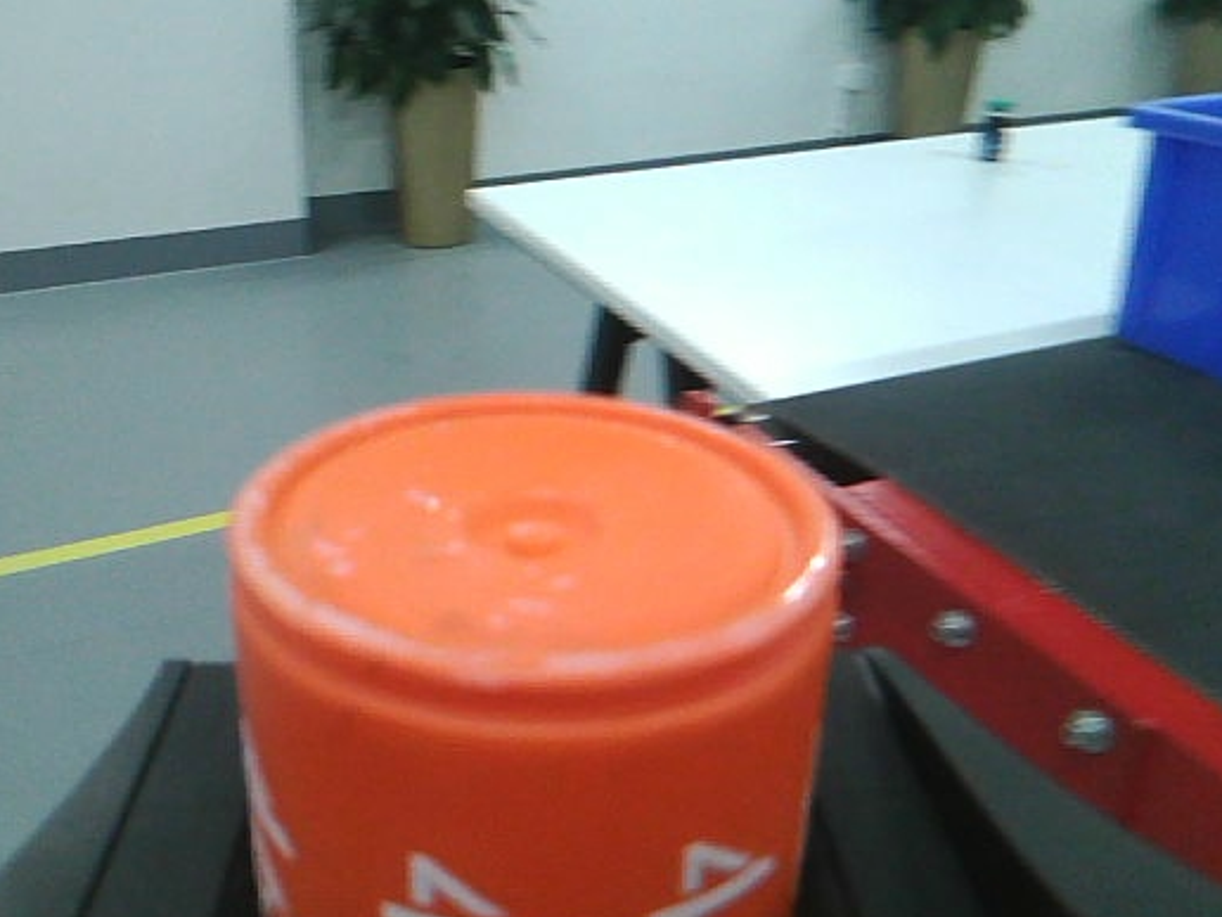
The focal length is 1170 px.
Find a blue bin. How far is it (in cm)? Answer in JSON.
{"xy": [1197, 228], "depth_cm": 81.5}
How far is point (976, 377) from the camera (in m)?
0.873
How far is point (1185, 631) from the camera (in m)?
0.588
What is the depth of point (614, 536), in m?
0.085
